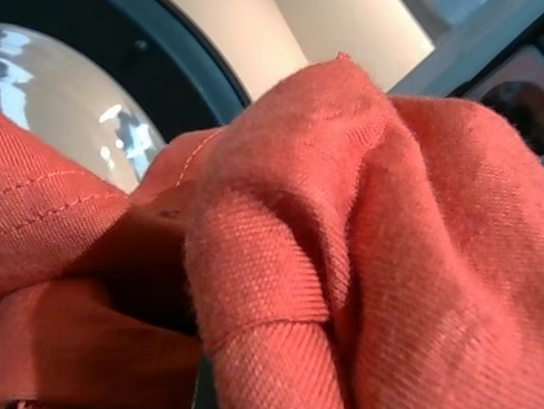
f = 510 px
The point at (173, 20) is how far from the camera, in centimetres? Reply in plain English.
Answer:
The depth of the point at (173, 20) is 27.8 cm.
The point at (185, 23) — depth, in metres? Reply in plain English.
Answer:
Relative to the camera, the point at (185, 23) sits at a depth of 0.282 m.
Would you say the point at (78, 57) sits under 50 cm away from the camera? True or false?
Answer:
True
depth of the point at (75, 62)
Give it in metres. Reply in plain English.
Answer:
The z-distance from the camera to the point at (75, 62) is 0.282 m.
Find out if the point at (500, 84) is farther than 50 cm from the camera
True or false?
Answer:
False
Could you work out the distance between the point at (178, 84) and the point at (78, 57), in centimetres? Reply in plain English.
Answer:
As the crow flies, the point at (178, 84) to the point at (78, 57) is 6.2 cm.
